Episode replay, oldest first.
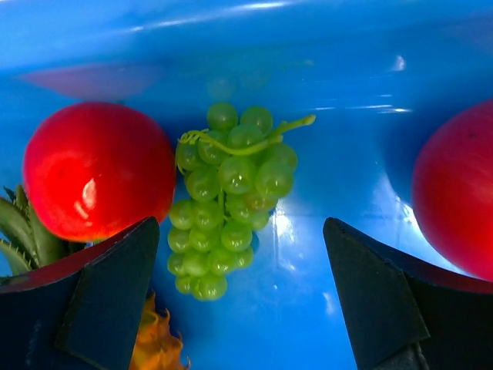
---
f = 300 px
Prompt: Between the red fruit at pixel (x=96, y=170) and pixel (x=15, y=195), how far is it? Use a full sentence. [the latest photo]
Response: The distance separating pixel (x=15, y=195) and the red fruit at pixel (x=96, y=170) is roughly 8.3 cm.

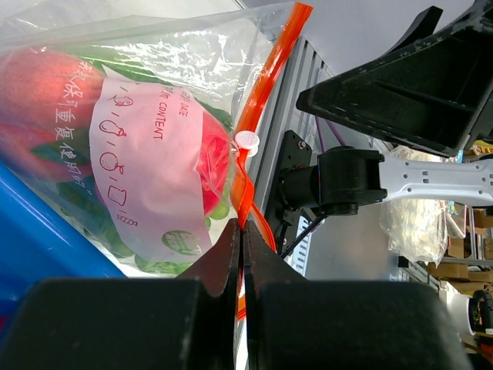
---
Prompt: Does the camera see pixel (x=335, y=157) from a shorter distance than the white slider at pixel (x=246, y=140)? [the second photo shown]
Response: no

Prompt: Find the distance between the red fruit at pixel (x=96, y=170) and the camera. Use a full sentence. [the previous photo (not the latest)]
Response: Relative to the camera, the red fruit at pixel (x=96, y=170) sits at a depth of 14.4 cm.

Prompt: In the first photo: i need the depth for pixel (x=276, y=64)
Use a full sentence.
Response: From the lens, pixel (x=276, y=64) is about 16.1 cm away.

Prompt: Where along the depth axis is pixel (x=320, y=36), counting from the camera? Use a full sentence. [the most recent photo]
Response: The range from the camera to pixel (x=320, y=36) is 58.1 cm.

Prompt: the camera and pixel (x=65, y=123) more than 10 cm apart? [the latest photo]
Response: yes

